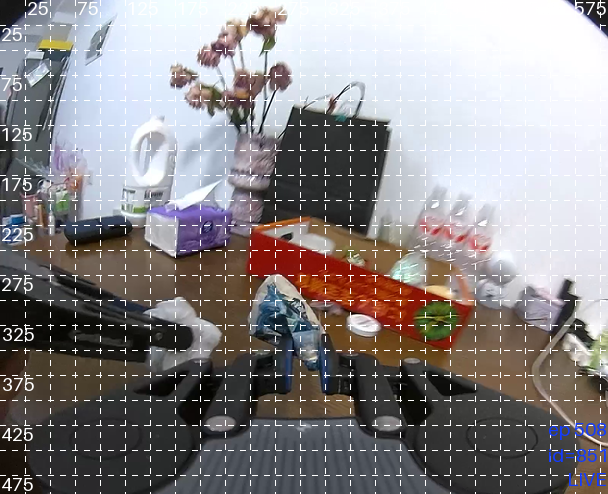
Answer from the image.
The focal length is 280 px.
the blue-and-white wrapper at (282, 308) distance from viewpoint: 15.0 cm.
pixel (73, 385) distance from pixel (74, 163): 188.8 cm.
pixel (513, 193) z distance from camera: 53.4 cm.
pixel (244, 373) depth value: 8.1 cm.
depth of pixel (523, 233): 54.5 cm.
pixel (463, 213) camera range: 58.0 cm.
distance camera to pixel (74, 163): 126.5 cm.
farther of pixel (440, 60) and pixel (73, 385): Pixel (440, 60).
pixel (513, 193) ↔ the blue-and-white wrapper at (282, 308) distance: 68.2 cm.
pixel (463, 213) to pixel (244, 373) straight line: 65.6 cm.
